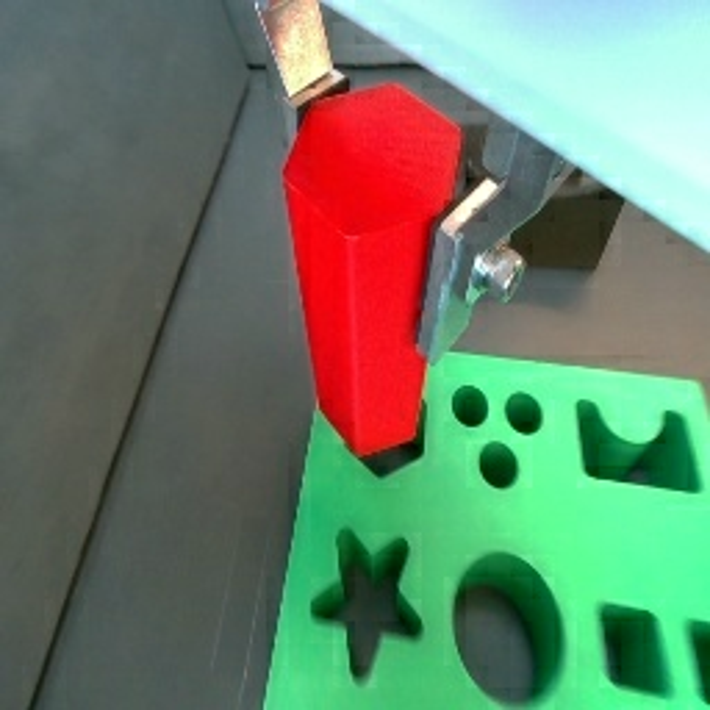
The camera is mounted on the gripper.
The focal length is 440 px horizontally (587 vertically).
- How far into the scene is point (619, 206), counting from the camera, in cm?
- I'd say 32.4 cm.
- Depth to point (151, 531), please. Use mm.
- Somewhere near 292 mm.
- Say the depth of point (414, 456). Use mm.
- It's roughly 291 mm from the lens.
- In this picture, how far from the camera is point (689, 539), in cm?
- I'd estimate 22.1 cm.
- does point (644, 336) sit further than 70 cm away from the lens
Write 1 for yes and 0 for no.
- 0
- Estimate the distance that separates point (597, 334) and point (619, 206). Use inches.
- Somewhere around 2.9 in.
